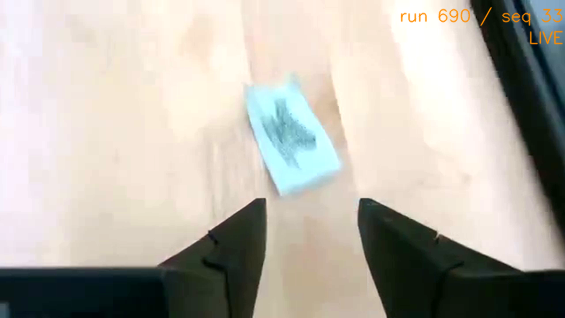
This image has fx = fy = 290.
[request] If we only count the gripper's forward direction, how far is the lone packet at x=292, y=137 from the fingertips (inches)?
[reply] Still 1.9 in.
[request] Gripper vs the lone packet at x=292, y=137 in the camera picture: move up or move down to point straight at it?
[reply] The answer is up.
